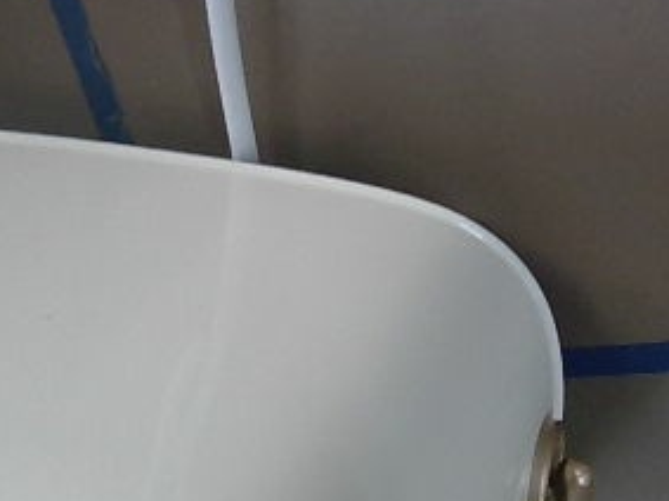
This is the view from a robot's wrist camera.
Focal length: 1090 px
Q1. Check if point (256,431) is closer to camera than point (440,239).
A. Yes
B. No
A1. A.

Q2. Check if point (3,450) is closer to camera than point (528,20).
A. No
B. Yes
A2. B.

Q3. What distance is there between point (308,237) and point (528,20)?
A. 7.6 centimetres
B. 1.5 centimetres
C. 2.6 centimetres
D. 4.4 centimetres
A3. A.

